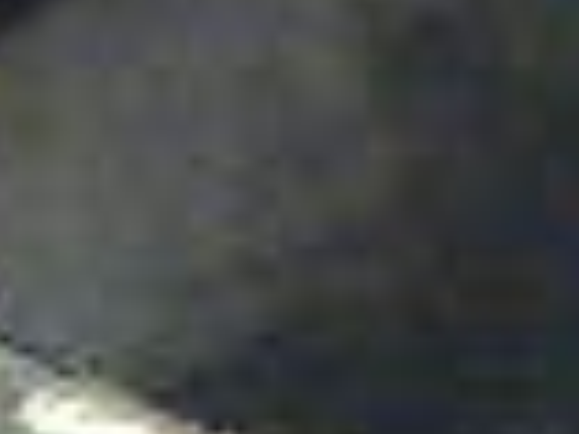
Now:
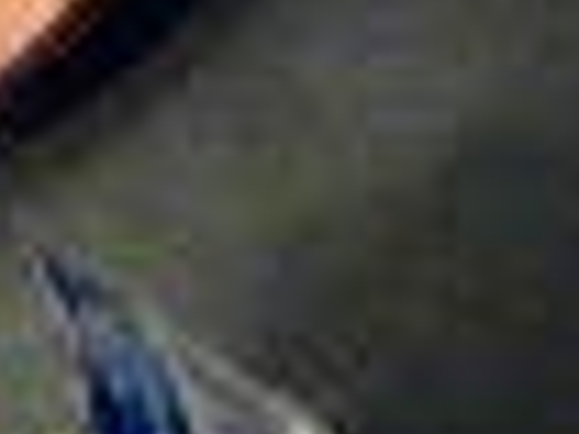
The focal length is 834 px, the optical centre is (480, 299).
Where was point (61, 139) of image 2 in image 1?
out of view
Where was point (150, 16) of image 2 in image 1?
out of view
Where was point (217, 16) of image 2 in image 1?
out of view
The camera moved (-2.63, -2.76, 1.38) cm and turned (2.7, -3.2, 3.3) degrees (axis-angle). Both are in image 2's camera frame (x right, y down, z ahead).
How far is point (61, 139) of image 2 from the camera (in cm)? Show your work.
In image 1: out of view, so can't triangulate
Depth by eye: about 28.9 cm
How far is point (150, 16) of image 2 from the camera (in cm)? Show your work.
In image 1: out of view, so can't triangulate
Depth by eye: about 30.3 cm
